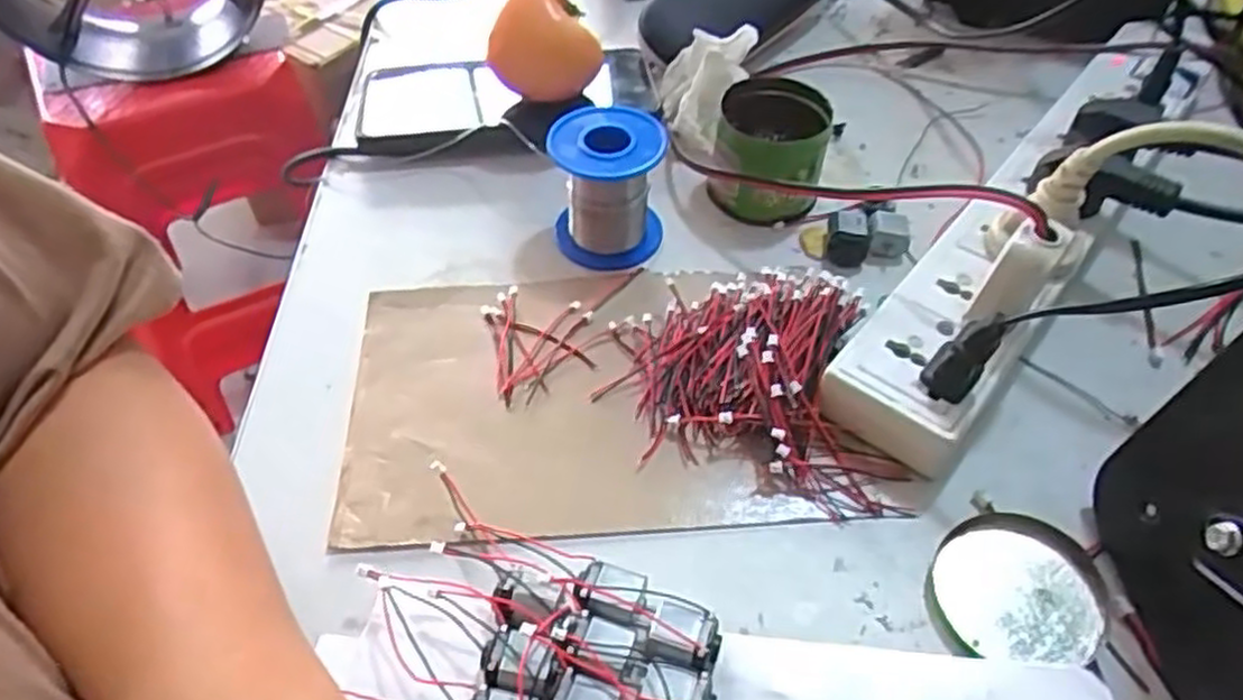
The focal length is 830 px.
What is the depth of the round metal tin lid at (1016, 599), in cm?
29.5
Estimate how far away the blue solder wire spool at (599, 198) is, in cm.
40.4
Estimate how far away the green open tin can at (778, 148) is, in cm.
43.2
